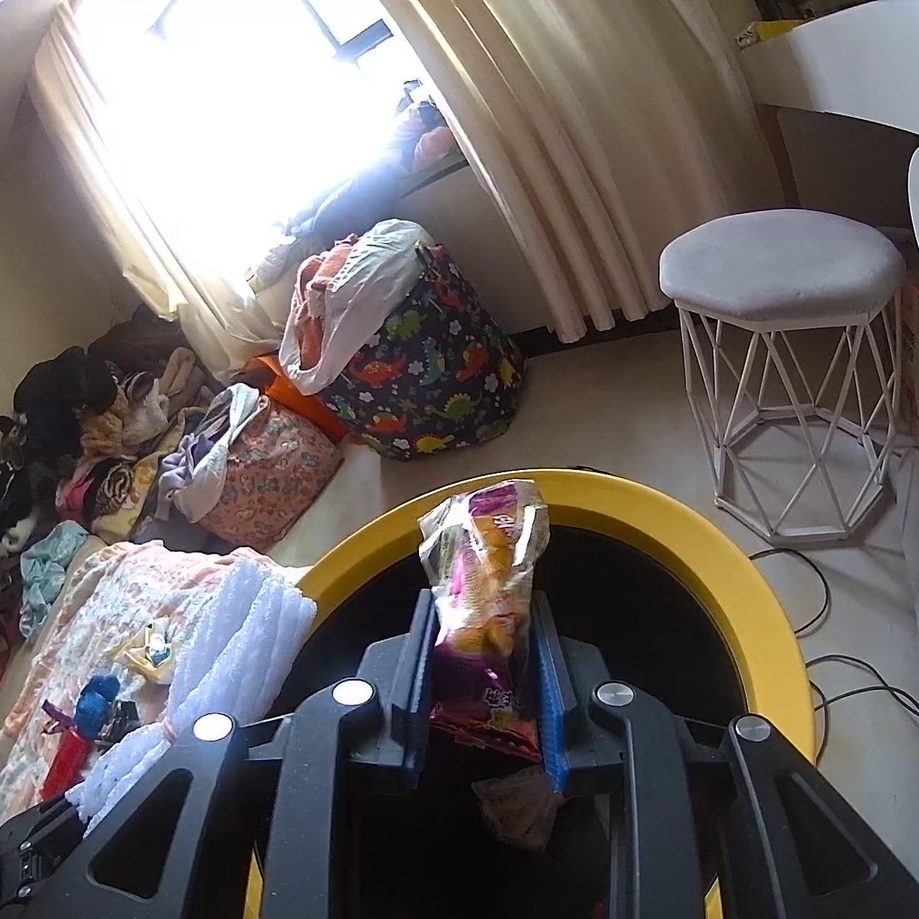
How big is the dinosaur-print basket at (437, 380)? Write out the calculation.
True span ≈ 48.7 cm
Edge pixels: (382, 454), (483, 307)
Span in pixels = √((483 − 382)² + (454 − 307)²) = 178 px
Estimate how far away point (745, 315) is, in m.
0.401
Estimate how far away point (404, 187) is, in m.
1.078
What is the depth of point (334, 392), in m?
1.122
